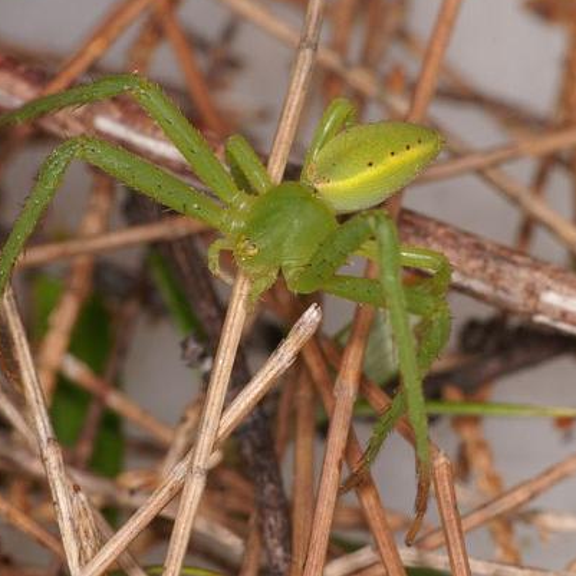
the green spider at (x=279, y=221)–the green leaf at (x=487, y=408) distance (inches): 0.5
